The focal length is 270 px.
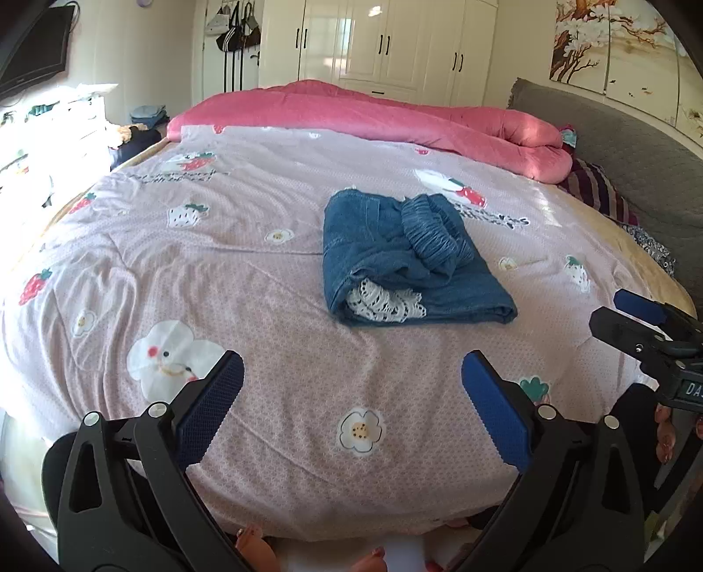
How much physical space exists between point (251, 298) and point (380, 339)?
0.391 feet

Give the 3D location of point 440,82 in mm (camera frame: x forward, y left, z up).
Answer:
(2122, -913, 2039)

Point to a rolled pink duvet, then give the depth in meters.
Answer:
[396,119], 0.686 meters

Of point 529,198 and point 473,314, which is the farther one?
point 529,198

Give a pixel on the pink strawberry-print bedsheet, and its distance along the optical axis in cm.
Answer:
[246, 264], 26.7 cm

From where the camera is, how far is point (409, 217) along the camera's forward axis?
268mm

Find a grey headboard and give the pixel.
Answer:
(615, 141)

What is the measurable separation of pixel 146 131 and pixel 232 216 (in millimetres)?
1661

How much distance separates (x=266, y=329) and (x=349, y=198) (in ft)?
0.55

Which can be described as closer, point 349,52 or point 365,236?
point 365,236

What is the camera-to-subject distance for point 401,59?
6.436ft

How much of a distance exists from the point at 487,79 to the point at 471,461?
10.813 ft

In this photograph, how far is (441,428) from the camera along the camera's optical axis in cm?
16.6

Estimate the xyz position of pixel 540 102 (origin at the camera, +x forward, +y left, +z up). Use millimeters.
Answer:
(1287, -1390, 1308)

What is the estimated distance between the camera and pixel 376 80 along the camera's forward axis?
2120 mm

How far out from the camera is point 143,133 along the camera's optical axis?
113.3 cm

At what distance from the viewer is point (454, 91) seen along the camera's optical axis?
2188 mm

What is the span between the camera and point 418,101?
7.488ft

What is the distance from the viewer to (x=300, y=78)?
2.05 m

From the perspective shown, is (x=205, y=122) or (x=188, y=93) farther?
(x=188, y=93)
